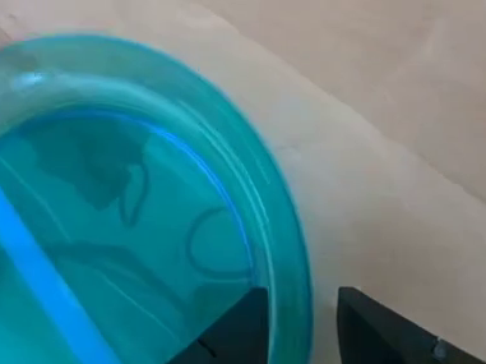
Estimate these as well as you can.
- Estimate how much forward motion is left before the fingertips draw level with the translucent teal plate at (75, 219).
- 0.032 m
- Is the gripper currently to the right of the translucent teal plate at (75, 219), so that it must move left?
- yep
